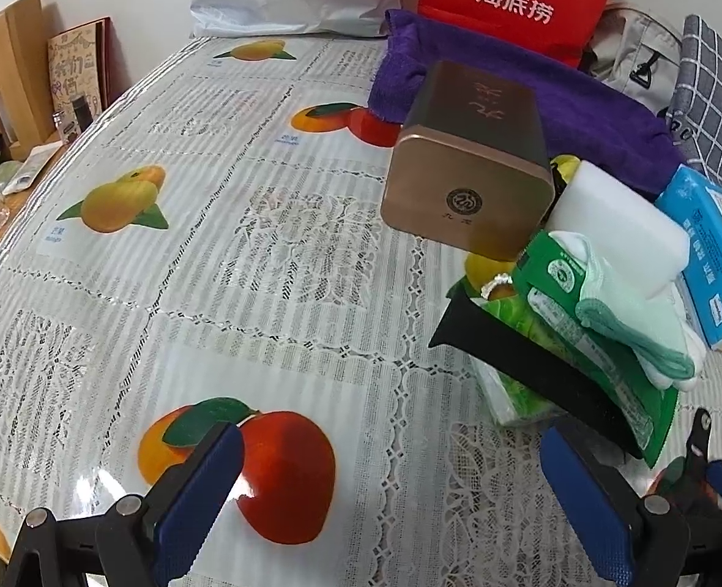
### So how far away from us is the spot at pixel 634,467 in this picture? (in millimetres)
approximately 142 mm

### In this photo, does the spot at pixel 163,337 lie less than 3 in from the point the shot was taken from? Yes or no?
no

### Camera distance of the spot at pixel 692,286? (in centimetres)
approximately 21.7 cm

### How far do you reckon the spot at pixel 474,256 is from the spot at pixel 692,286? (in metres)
approximately 0.204 m

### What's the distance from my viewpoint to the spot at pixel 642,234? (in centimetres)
approximately 15.6 cm

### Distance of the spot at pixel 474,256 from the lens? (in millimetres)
approximately 205 mm

